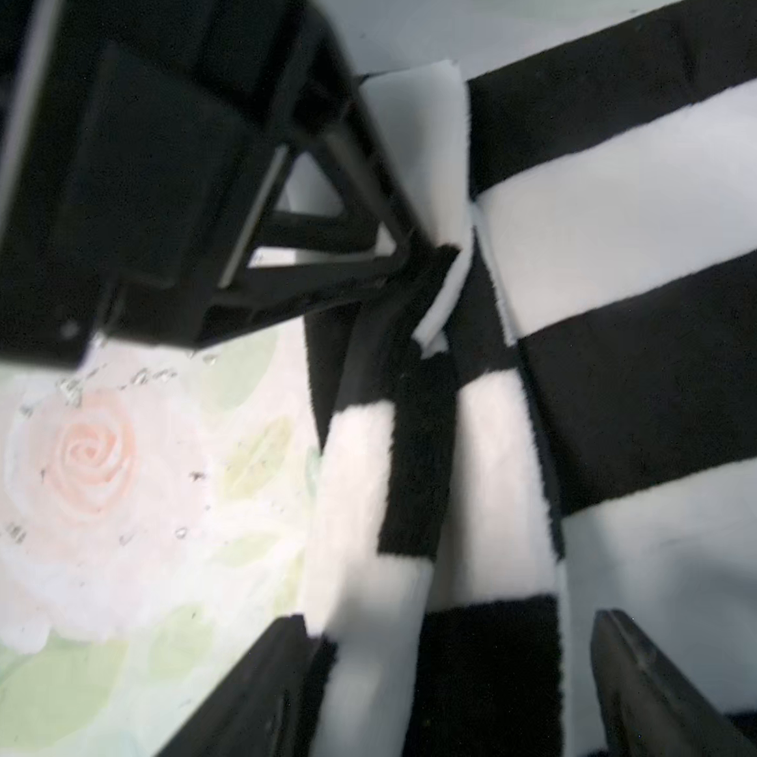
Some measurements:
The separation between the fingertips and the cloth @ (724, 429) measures 10.8 centimetres.
